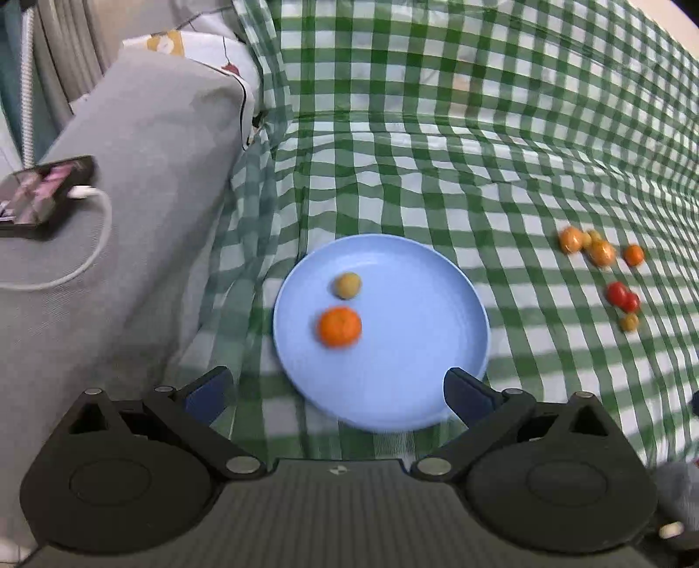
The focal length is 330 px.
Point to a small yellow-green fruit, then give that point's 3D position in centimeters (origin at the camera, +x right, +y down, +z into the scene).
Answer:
[347,285], at (0.7, -0.6, 30.1)

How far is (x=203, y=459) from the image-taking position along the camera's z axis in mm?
58

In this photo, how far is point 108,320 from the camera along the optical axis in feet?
0.564

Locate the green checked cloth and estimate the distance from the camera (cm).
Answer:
(437,153), 45.5 cm

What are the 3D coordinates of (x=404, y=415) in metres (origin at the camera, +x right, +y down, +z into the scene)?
(0.052, 0.100, 0.246)

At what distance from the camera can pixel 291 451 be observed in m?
0.231

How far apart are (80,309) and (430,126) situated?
551 mm

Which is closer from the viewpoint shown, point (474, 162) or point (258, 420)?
point (258, 420)

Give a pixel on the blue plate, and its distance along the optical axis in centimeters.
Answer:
[437, 350], 28.4 centimeters

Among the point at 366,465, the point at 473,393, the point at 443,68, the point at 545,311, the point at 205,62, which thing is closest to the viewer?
the point at 366,465

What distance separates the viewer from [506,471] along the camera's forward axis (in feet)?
0.171

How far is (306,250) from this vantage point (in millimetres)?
320

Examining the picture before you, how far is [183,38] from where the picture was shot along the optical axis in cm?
34.6

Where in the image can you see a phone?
(42,192)

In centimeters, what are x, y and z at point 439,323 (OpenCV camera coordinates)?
(9.4, 3.1, 29.8)

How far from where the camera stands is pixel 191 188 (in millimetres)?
279

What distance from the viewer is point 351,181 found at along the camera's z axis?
394mm

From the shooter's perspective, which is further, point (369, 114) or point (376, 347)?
point (369, 114)

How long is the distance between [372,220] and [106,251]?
0.901ft

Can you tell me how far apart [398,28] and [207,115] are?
34.0cm

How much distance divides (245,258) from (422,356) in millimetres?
190
